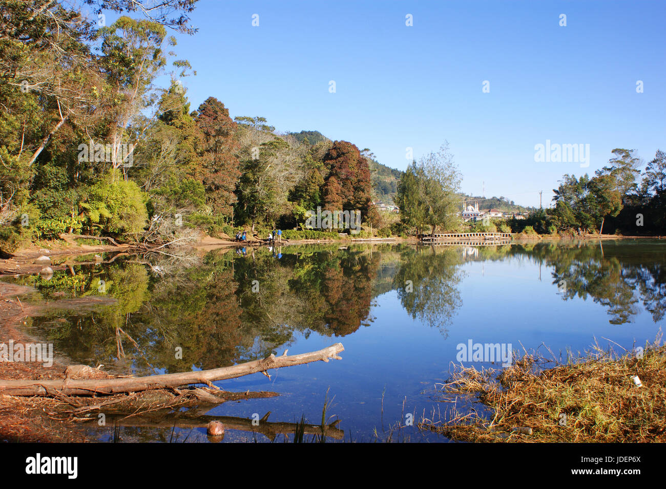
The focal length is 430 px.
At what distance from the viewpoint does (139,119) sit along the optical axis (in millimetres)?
29766

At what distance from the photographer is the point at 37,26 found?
462 inches

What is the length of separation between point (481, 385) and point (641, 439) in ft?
7.35

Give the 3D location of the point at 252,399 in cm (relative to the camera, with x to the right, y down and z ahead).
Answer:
(-117, 226, 621)

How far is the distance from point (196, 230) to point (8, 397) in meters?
26.2

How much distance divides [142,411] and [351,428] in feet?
9.00

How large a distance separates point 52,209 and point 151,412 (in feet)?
69.0

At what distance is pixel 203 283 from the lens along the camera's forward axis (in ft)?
54.4

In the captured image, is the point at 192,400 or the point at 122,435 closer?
the point at 122,435

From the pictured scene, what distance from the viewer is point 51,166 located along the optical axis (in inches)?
863

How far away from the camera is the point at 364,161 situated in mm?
50062

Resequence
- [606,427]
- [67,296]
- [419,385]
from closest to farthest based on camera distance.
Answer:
[606,427] → [419,385] → [67,296]

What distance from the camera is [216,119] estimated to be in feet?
131

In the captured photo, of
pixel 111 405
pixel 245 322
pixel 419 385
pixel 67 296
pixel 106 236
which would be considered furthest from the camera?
pixel 106 236

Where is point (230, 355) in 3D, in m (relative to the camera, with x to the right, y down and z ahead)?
(-1.97, 2.12, 8.18)

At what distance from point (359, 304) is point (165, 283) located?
763cm

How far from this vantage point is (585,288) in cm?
1623

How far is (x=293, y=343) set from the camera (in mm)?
9359

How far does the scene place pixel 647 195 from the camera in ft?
182

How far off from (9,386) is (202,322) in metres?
5.25

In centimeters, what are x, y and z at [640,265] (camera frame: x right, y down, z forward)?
(1623, 111, 2253)

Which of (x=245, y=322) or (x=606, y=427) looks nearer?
(x=606, y=427)

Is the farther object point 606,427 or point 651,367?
point 651,367
